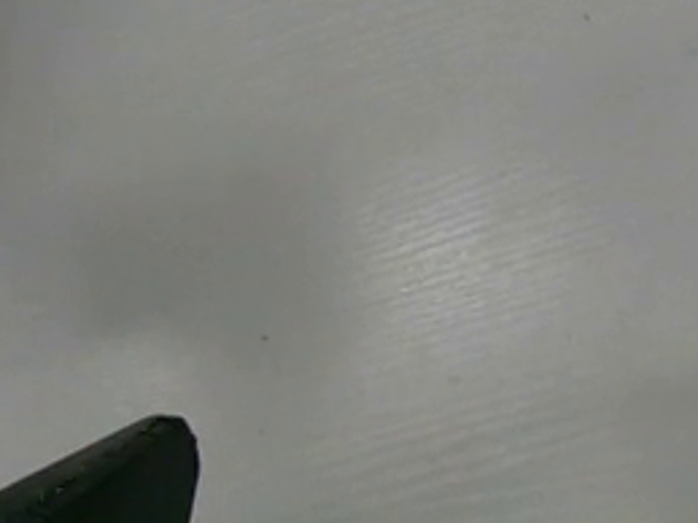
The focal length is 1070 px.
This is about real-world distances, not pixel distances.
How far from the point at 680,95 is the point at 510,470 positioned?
120 millimetres

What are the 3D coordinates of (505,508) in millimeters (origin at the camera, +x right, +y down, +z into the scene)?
(47, 74, 314)

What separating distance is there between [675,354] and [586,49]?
9.2 cm

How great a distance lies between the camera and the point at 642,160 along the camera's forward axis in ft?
0.980

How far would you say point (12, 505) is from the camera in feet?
0.368

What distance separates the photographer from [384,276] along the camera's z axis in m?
0.328

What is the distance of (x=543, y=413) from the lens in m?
0.309

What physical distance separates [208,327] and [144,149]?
6.1cm

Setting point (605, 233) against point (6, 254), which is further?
point (6, 254)

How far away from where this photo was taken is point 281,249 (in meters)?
0.341

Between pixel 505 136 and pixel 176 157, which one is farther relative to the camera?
pixel 176 157

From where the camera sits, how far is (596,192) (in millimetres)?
304

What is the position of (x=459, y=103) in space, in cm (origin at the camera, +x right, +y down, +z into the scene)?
(3.3, -4.7, 31.9)

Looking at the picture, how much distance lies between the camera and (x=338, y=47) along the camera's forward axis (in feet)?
1.097

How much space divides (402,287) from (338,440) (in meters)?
0.052

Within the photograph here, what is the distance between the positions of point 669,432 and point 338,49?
0.502 feet

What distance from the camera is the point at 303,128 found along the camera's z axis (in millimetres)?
339

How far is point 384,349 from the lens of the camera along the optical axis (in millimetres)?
328

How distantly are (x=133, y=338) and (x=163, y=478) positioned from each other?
8.83 inches

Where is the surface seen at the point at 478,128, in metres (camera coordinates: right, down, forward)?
(0.039, -0.040, 0.317)

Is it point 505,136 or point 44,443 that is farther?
point 44,443
